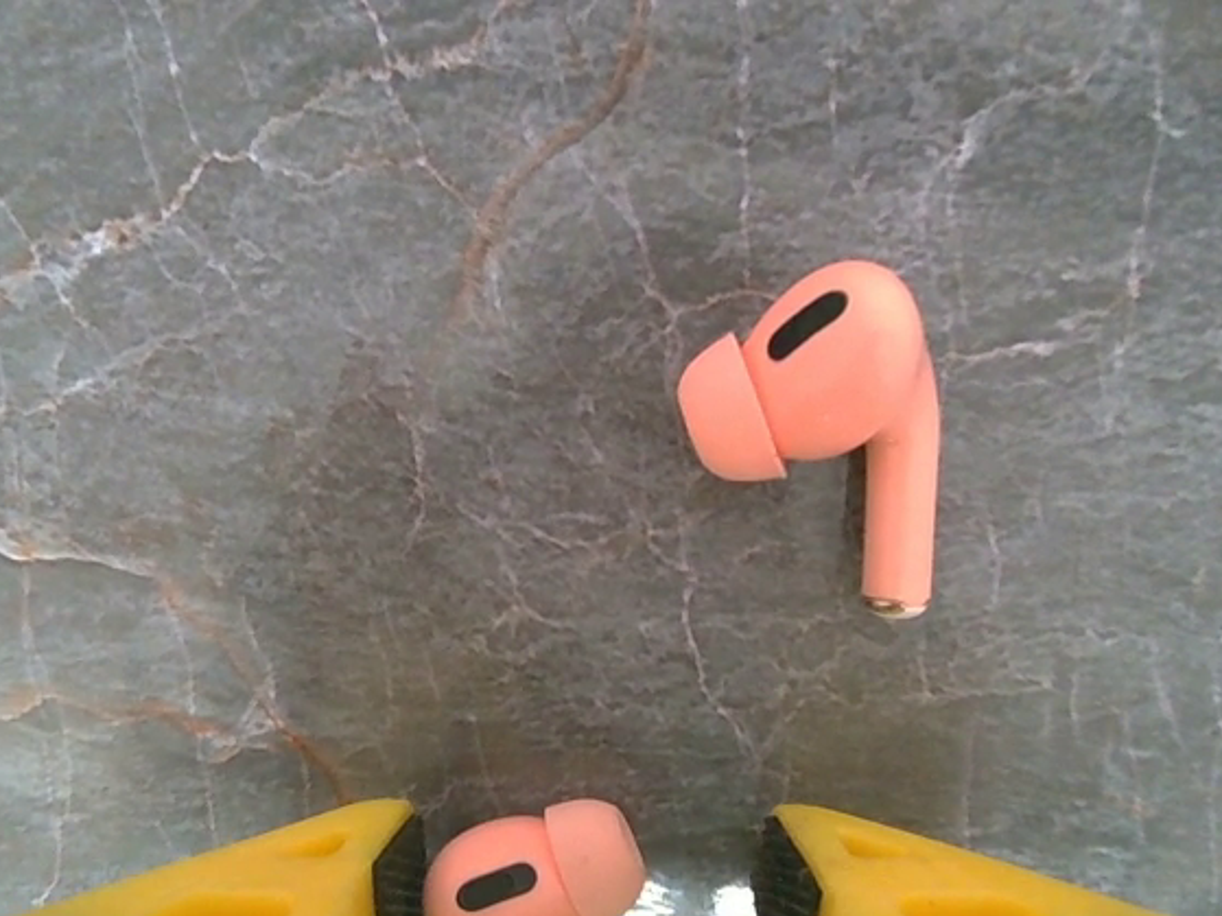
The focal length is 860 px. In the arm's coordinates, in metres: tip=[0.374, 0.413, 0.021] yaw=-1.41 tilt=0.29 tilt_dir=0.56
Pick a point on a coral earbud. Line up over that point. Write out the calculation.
Coral earbud: at (521, 886)
Going straight down, the gripper lands at: (593, 839)
Offset right in the picture ≈ -0.006 m
Offset up in the picture ≈ 0.001 m
Picture right, in the arm's axes = (cos(yaw), sin(yaw)) = (cos(-1.41), sin(-1.41)) = (0.160, -0.987)
Picture up, in the arm's axes = (-sin(yaw), cos(yaw)) = (0.987, 0.160)
Move = offset right × picture right + offset up × picture up = -0.006 × (0.160, -0.987) + 0.001 × (0.987, 0.160) = (0.000, 0.006) m
New position = tip + move = (0.374, 0.413) + (0.000, 0.006) = (0.374, 0.419) m
Distance to move = √(0.000² + 0.006²) = 0.006 m
Lined up before moving (within 0.02 m)? 0.006 < 0.02, so yes
